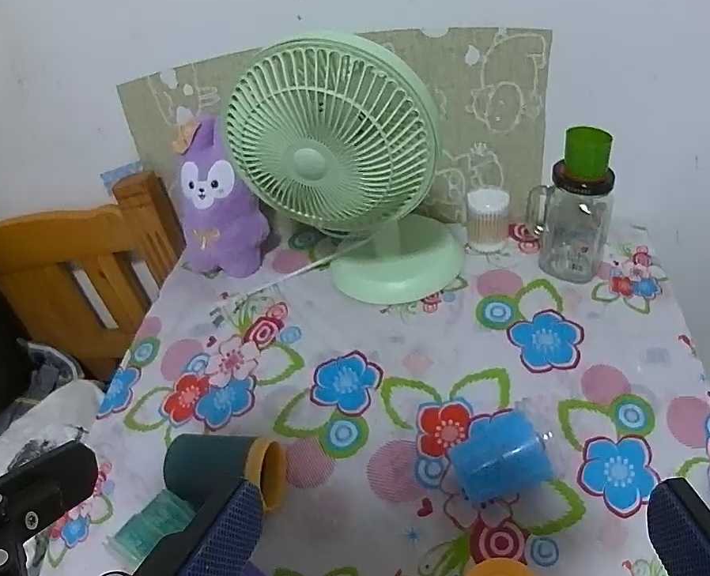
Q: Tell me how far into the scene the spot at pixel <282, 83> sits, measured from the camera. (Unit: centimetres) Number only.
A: 39.8
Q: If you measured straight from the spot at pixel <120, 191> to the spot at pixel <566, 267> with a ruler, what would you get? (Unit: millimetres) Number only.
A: 654
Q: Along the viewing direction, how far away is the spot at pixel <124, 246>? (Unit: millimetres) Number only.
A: 772
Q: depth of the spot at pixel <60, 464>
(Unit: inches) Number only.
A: 4.8
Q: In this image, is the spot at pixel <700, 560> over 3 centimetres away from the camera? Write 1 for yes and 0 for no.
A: 1
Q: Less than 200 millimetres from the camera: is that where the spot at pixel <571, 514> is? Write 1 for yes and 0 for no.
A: 0
